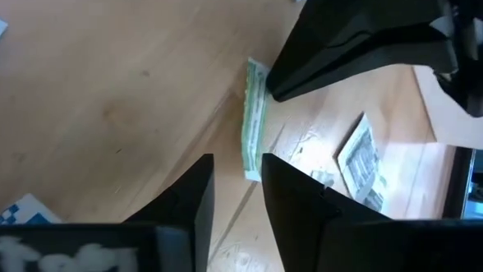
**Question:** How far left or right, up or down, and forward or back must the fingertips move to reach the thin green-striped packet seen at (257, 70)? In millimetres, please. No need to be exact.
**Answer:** Right by 9 millimetres; up by 33 millimetres; forward by 44 millimetres

